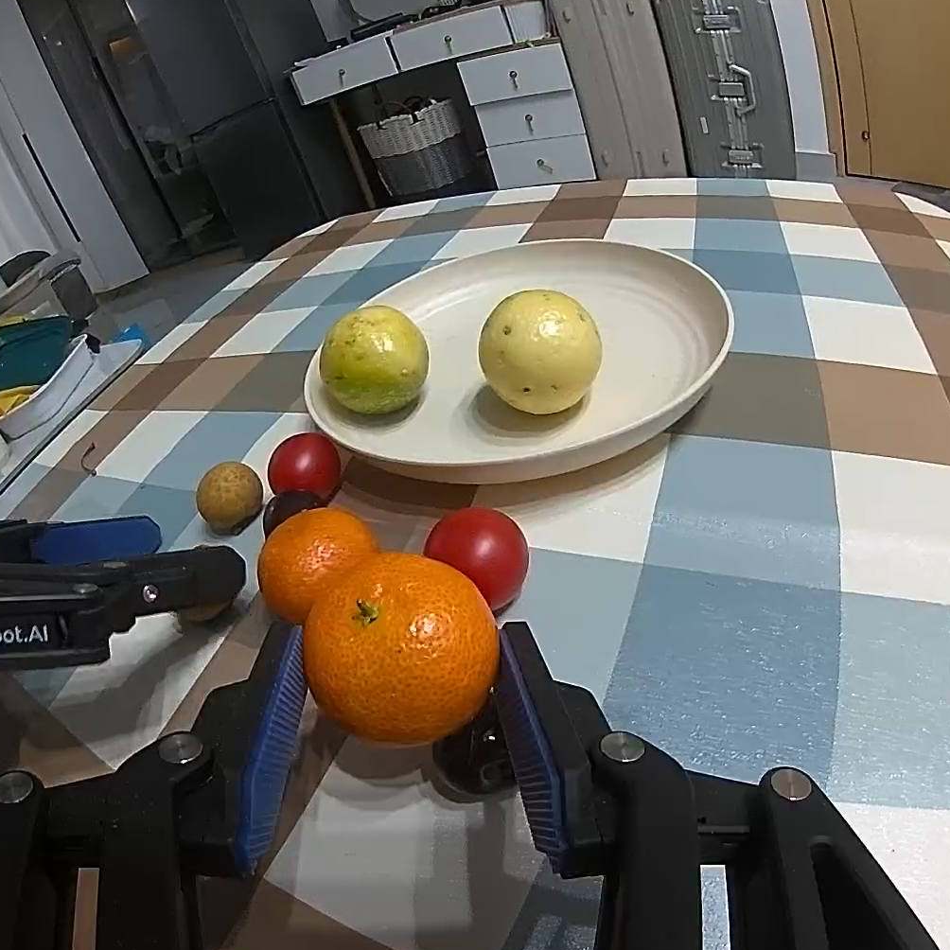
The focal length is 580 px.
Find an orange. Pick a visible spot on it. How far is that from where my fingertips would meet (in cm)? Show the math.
Where the fingertips would meet: at (403, 657), depth ≈ 12.9 cm
Orange: at (399, 642), depth ≈ 11.1 cm
Forward = object depth − fingertip depth = 11.1 − 12.9 = -1.8 cm
Right of the fingertips ≈ -0.1 cm
Down from the fingertips ≈ -0.8 cm
Distance = √(forward² + right² + down²) = √((-1.8)² + (-0.1)² + (-0.8)²) = 2.0 cm
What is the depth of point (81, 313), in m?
1.954
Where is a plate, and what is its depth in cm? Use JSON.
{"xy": [662, 318], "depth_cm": 28.4}
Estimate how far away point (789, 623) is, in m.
0.151
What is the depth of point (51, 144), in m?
3.090
